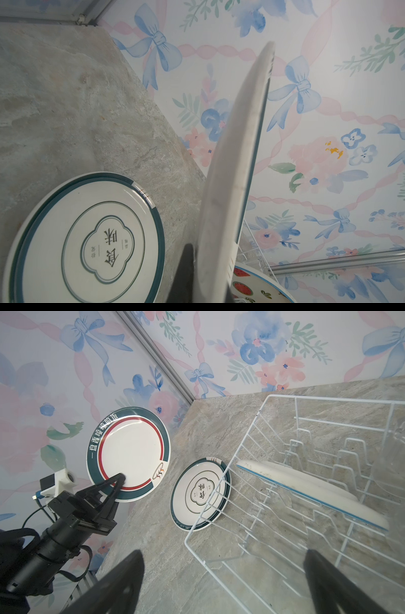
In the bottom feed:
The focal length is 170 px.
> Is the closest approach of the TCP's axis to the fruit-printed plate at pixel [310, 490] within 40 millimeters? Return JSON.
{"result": false}
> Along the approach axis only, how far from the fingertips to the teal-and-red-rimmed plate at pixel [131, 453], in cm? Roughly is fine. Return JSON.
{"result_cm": 28}
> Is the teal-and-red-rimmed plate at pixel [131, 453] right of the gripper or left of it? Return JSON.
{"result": "left"}
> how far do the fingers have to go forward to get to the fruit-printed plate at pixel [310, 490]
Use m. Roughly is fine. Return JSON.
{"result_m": 0.07}
